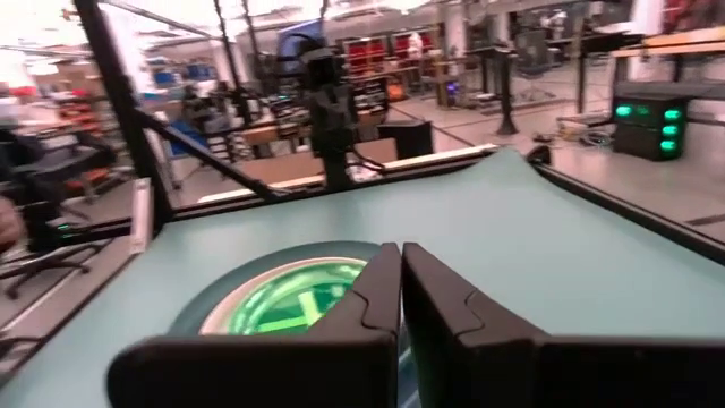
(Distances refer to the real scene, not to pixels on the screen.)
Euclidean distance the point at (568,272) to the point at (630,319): 0.079m
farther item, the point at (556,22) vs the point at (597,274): The point at (556,22)
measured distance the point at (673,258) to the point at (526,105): 4.651m
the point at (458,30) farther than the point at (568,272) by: 3.971m
